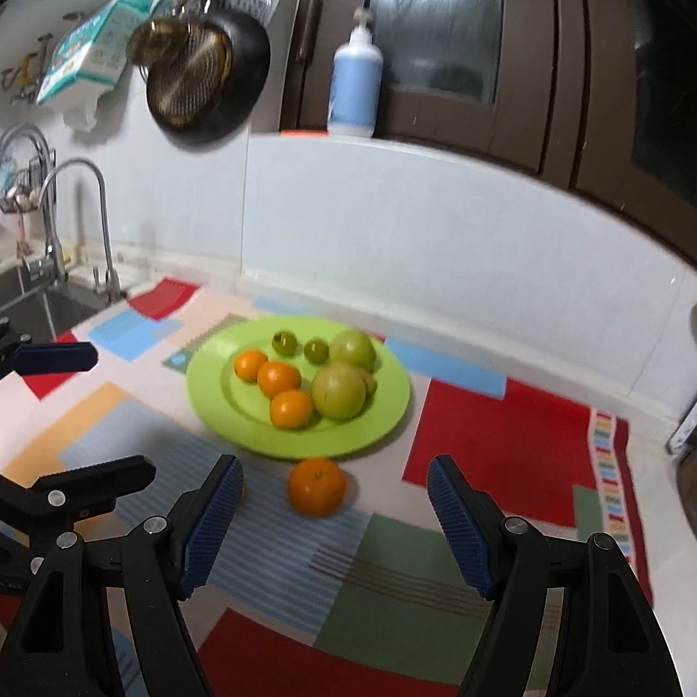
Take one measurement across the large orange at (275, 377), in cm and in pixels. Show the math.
True size ≈ 3.7 cm
Opposite edges: (258, 384), (297, 369)
Apparent size = sqrt((297 - 258)^2 + (384 - 369)^2) = 42 px
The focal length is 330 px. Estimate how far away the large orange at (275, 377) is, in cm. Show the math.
Depth = focal length * true size / apparent size = 330 * 3.7 / 42 = 29.1 cm
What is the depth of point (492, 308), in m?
0.35
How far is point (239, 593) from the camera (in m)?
0.16
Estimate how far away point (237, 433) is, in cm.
24.9
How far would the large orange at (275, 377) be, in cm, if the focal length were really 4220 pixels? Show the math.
Depth = focal length * true size / apparent size = 4220 * 3.7 / 42 = 371.8 cm
